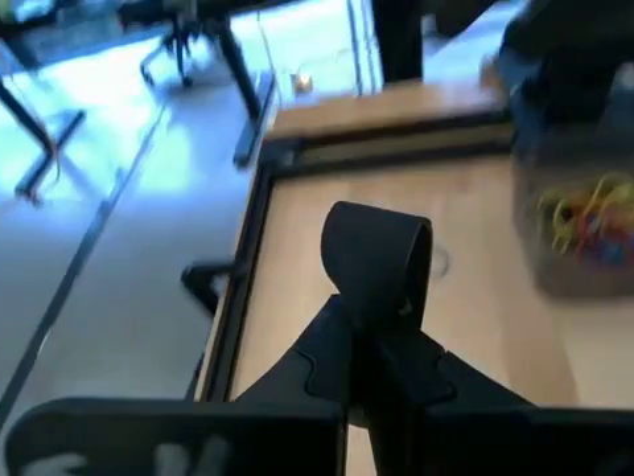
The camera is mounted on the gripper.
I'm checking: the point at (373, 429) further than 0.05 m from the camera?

Yes.

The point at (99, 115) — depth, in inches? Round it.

108 in.

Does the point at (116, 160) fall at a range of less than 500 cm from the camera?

Yes.

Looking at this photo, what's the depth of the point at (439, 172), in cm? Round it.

51 cm.

